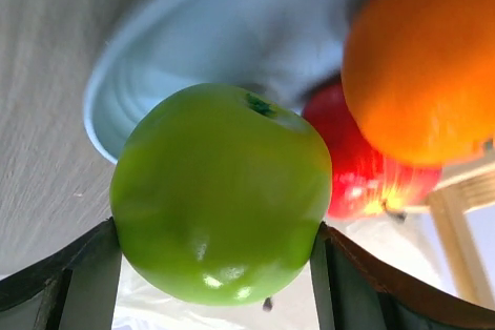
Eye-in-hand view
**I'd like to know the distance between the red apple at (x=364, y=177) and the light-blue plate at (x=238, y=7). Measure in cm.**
10 cm

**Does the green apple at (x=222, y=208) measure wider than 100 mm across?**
no

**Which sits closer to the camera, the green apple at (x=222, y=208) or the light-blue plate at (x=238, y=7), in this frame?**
the green apple

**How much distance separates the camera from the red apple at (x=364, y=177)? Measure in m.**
0.20 m

